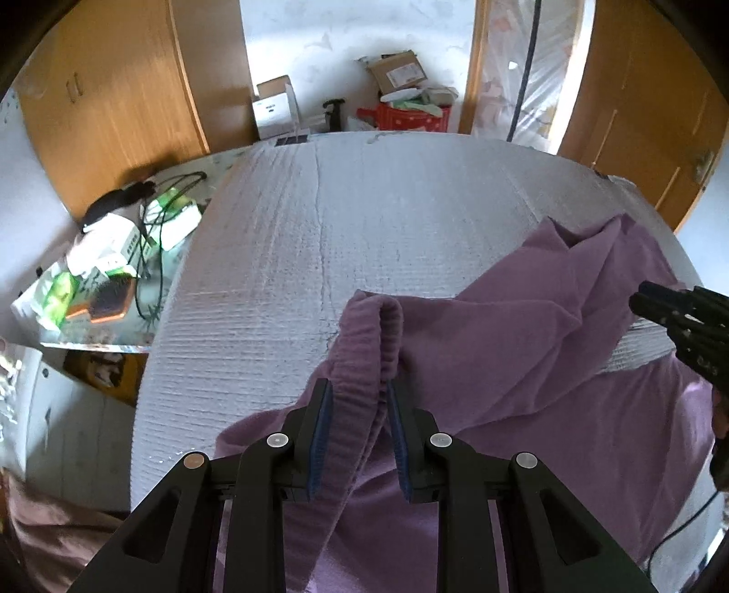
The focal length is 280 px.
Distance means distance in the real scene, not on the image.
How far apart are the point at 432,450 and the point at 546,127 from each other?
2037mm

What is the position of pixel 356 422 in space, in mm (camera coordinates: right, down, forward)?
(-3, 46, 114)

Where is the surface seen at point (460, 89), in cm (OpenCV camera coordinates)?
(43.5, -100.3, 90.6)

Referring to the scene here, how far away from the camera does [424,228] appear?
0.244 metres

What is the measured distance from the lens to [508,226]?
0.817 feet

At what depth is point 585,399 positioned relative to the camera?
0.484ft

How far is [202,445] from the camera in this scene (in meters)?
0.151

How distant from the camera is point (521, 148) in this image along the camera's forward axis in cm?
36.3

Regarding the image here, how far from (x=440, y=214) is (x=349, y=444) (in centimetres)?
22.6

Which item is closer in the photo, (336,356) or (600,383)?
(336,356)

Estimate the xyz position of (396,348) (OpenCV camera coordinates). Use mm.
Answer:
(16, 17, 135)

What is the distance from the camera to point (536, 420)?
14.5 cm

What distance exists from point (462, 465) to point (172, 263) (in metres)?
0.516

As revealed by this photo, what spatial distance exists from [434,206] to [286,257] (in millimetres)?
152

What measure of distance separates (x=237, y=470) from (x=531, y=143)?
2.058 metres

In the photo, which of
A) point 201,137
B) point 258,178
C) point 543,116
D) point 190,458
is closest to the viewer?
point 190,458

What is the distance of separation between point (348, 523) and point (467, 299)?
159 mm

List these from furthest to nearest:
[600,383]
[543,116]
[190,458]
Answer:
[543,116] > [600,383] > [190,458]

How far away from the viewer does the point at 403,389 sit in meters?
0.107

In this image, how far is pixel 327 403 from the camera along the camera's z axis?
4.09 inches

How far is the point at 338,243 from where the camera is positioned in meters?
0.235
